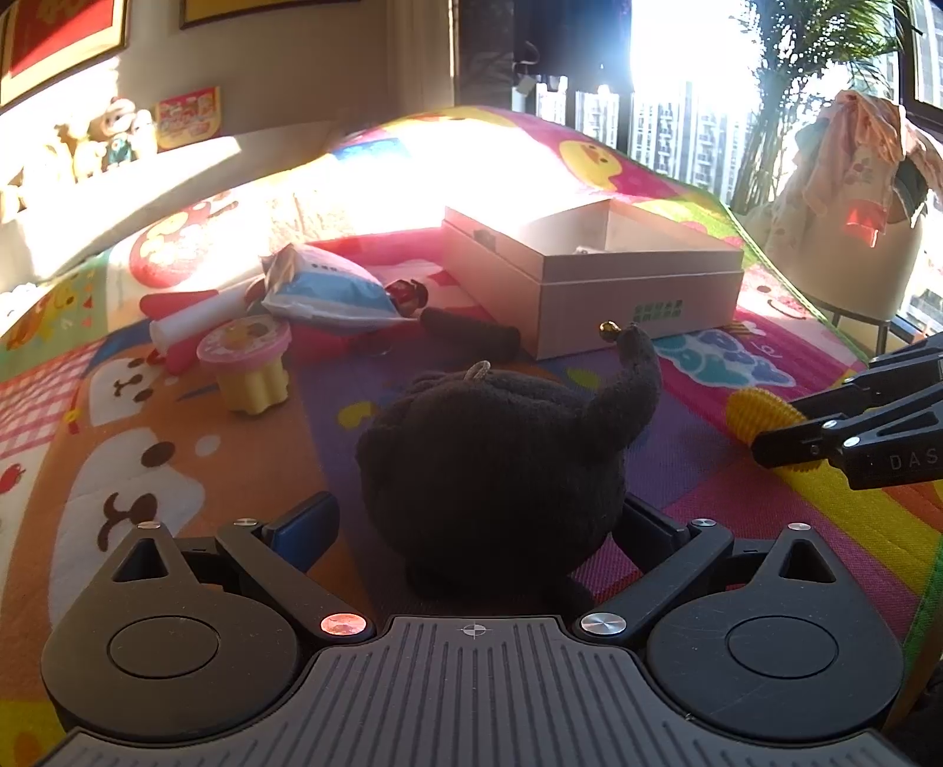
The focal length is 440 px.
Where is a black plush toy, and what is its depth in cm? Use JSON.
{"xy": [501, 461], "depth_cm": 10.6}
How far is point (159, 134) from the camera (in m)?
1.068
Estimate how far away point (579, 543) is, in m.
0.105
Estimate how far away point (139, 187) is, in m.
1.029
